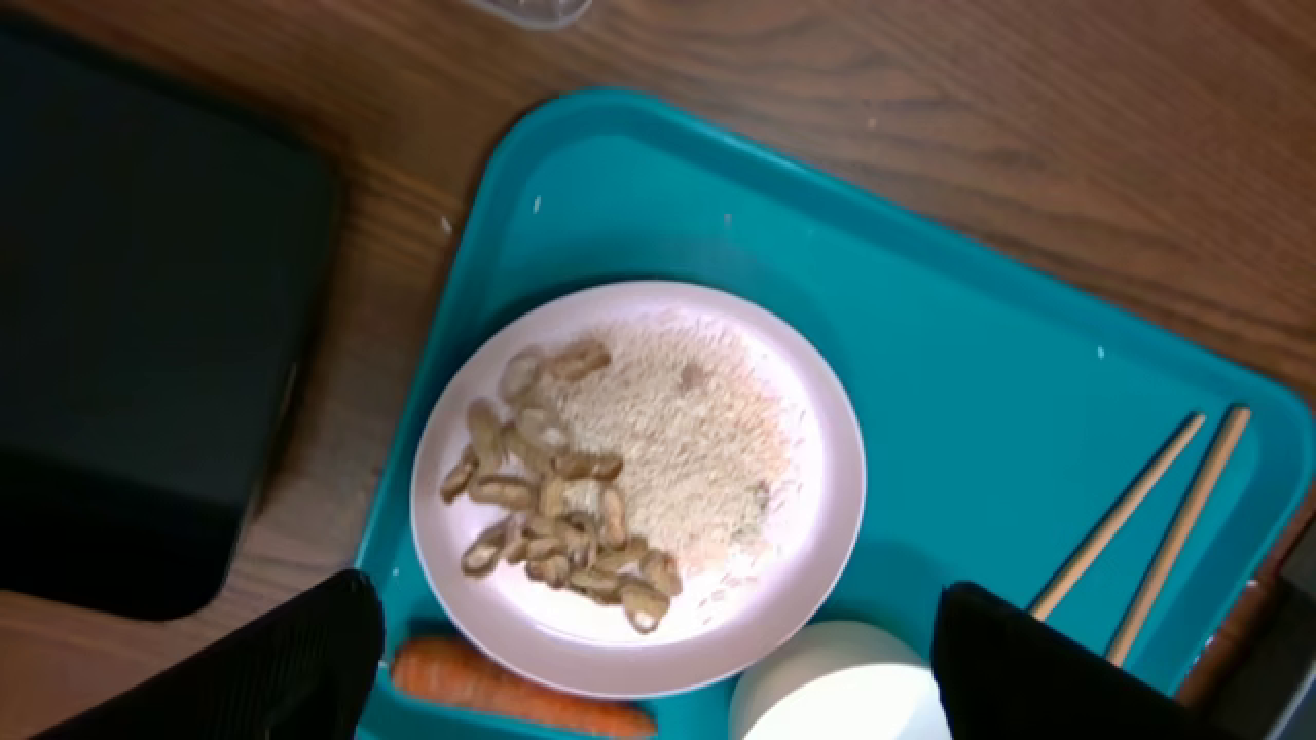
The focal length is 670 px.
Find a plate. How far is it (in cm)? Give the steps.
Pixel: (564, 640)
Opposite edges: (412, 490), (864, 490)
Size in pixels = 864 − 412 = 452 px
Actual size ≈ 18.6 cm
Depth = focal length × actual size ÷ size in pixels = 670 × 18.6 ÷ 452 = 27.6 cm
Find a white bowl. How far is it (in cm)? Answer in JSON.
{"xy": [844, 685], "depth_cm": 27.8}
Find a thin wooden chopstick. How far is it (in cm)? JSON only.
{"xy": [1236, 422], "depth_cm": 31.8}
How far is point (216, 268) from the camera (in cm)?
24.8
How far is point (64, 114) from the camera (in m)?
0.229
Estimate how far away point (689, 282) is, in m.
0.271
